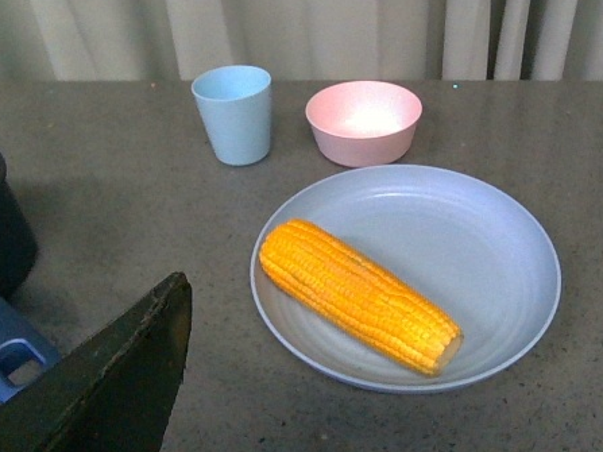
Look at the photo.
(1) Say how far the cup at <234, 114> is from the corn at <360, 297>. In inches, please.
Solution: 9.6
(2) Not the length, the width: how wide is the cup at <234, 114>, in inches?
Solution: 2.7
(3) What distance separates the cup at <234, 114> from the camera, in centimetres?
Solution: 51.5
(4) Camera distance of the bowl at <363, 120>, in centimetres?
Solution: 61.3
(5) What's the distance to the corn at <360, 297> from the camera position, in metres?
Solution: 0.354
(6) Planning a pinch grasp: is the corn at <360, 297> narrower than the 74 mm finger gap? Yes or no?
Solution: yes
